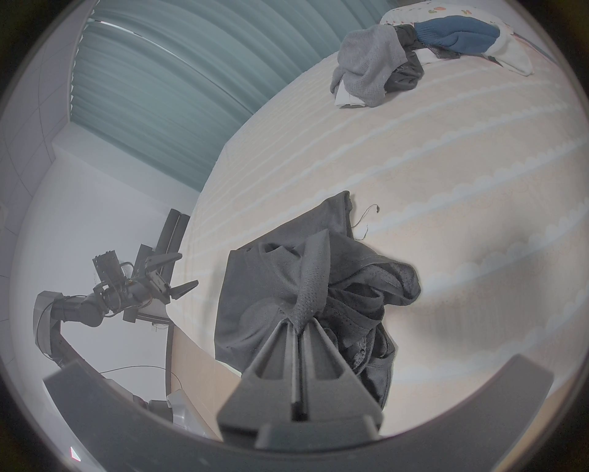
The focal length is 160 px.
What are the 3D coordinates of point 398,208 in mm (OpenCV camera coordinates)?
(115, -30, 156)

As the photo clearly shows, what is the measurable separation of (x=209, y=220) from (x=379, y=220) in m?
0.628

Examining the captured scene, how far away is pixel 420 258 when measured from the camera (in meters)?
0.126

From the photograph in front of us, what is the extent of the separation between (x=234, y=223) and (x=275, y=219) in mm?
176

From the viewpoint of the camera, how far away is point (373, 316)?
11.3 cm

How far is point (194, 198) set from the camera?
2241 millimetres

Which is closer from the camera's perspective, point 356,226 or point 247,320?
point 356,226

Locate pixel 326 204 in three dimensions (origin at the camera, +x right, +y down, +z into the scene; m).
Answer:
(0.043, -0.042, 0.206)

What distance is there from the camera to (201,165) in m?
1.838

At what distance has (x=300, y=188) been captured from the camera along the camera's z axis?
0.280m

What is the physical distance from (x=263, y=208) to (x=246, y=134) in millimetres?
768

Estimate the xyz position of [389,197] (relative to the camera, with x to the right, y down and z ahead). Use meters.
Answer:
(0.111, -0.046, 0.167)

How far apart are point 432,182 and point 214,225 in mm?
591

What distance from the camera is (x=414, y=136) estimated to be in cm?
16.2

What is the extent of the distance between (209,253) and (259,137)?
50.8 cm

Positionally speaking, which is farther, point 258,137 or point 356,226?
point 258,137

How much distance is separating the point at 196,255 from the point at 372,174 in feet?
2.108

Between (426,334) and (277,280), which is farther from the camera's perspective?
(277,280)

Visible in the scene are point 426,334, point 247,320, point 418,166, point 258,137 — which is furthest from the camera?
point 258,137

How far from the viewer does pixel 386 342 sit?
0.114 m

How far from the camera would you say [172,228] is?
194.2 cm

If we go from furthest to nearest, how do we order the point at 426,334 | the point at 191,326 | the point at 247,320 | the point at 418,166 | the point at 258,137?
the point at 258,137, the point at 191,326, the point at 247,320, the point at 418,166, the point at 426,334

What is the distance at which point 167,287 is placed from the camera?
272 millimetres
